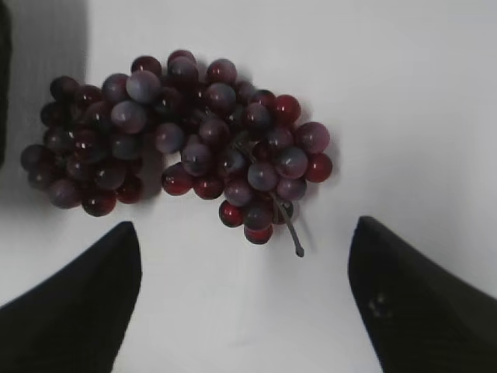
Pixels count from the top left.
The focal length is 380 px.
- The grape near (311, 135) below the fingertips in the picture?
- No.
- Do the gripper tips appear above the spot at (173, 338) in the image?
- Yes.
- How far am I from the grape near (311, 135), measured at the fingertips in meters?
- Around 0.109 m, I'd say.
